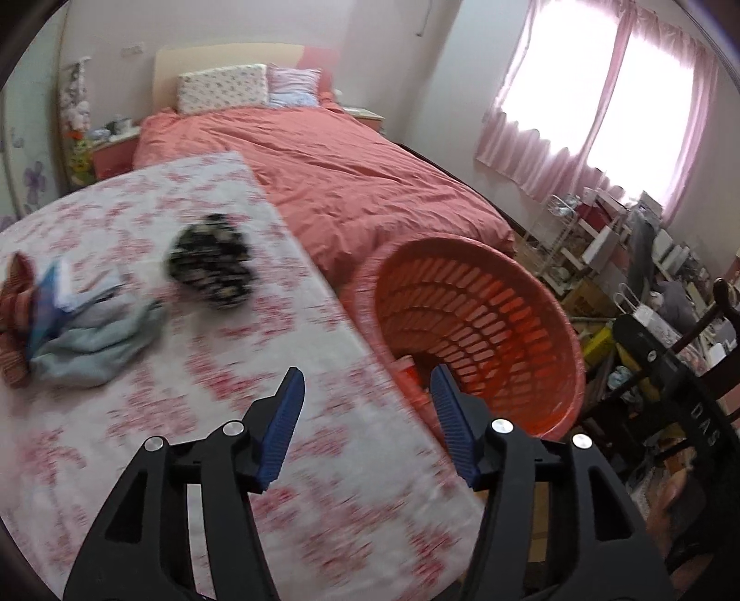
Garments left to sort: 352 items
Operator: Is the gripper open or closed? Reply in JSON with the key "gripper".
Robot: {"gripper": "open"}
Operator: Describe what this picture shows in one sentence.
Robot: A black gripper is held over a cloth-covered table with some bunched-up fabric on it, beside a reddish-orange plastic basket, in a bedroom with a bed and a curtained window.
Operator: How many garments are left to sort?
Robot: There are 352 items left to sort.
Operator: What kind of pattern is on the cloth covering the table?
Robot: It has a reddish-pink floral pattern on a white background.
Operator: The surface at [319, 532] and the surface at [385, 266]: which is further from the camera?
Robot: surface at [385, 266]
